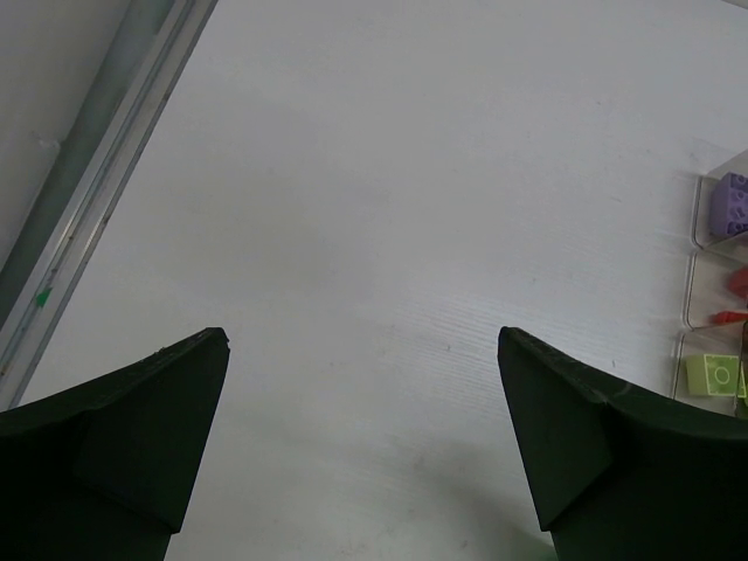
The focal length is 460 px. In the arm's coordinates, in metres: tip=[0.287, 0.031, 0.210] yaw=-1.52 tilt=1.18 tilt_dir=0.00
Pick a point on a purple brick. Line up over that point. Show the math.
Purple brick: at (728, 210)
Going straight down, the gripper lands at: (338, 386)
Gap right in the image ≈ 0.340 m
Gap up in the image ≈ 0.148 m
Image right, in the arm's axes = (cos(yaw), sin(yaw)) = (cos(-1.52), sin(-1.52)) = (0.051, -0.999)
Image up, in the arm's axes = (-sin(yaw), cos(yaw)) = (0.999, 0.051)
Move = gap right × image right + gap up × image up = 0.340 × (0.051, -0.999) + 0.148 × (0.999, 0.051) = (0.165, -0.332) m
New position = tip + move = (0.287, 0.031) + (0.165, -0.332) = (0.452, -0.301) m
Distance to move = √(0.165² + (-0.332)²) = 0.371 m
Lined up already (within 0.02 m)? 0.371 ≥ 0.02, so no
